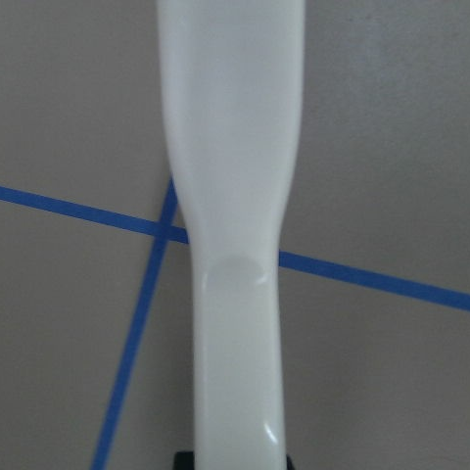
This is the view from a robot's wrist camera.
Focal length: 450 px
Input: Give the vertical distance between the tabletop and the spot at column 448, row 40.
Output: 0 mm
